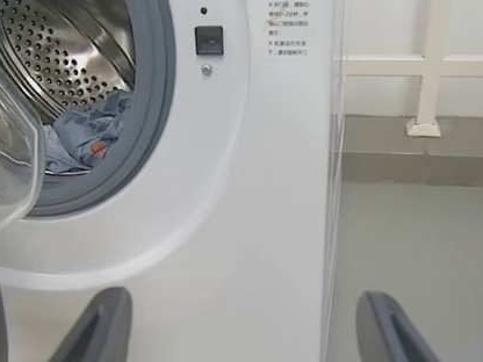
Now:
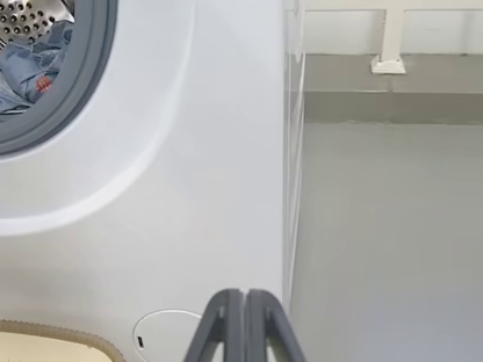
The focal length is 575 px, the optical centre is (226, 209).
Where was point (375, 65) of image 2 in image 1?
[411, 127]
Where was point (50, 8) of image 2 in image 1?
[103, 74]
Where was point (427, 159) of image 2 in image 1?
[463, 222]
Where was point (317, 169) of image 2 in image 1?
[352, 229]
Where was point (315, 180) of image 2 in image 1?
[349, 240]
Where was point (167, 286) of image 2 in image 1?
[207, 345]
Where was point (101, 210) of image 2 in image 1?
[147, 270]
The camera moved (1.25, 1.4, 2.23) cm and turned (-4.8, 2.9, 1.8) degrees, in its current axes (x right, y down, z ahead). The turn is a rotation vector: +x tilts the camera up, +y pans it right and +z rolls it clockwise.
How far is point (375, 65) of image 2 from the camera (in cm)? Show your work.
Same point in image 1: (411, 127)
Lens distortion: small
With the camera's turn undone = (411, 127) rotated by (4.8, -2.9, -1.8) degrees = (379, 73)
Shift in y = 73 - 65 = 8 px, too small to triangulate
Depth ~ 117.8 cm
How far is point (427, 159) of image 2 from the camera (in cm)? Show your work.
Same point in image 1: (463, 222)
Lens distortion: small
With the camera's turn undone = (463, 222) rotated by (4.8, -2.9, -1.8) degrees = (430, 167)
Shift in y = 167 - 159 = 8 px, too small to triangulate
Depth ~ 109.4 cm
